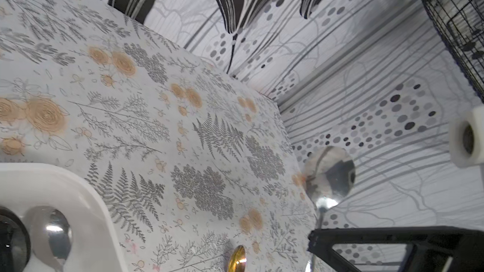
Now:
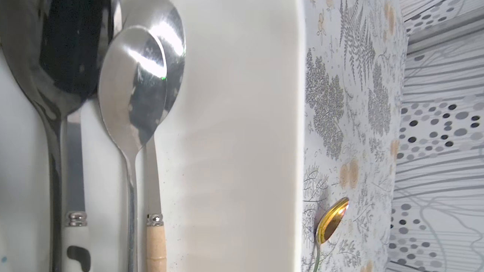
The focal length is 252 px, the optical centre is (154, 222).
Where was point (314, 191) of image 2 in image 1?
[216, 249]
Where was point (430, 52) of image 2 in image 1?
[297, 105]
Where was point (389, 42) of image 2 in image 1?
[255, 117]
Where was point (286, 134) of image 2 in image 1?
[115, 259]
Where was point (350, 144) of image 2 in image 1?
[242, 201]
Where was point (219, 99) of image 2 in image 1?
[91, 245]
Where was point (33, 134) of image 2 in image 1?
out of view
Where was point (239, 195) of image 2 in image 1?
out of view
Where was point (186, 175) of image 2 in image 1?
out of view
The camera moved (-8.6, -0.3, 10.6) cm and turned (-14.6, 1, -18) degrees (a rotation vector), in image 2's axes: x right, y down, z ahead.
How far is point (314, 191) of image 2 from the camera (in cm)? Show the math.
Same point in image 1: (216, 249)
Lens distortion: small
With the camera's turn undone = (216, 249) rotated by (14.6, -1, 18) degrees = (210, 203)
Disparity in x = 210 − 314 = -104 px
Pixels from centre = 210 − 154 = 56 px
Depth = (focal length × move right − pixels from centre × move ahead) ÷ disparity = (252 × (-8.6) − 56 × 10.6) ÷ (-104) = (-2167.2 − 593.6) ÷ (-104) = -2760.8 ÷ (-104) = 26.5 cm
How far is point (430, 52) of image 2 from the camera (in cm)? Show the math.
Same point in image 1: (297, 105)
Lens distortion: small, but non-square pixels can throw off triangulation
Estimated depth ≈ 53.6 cm
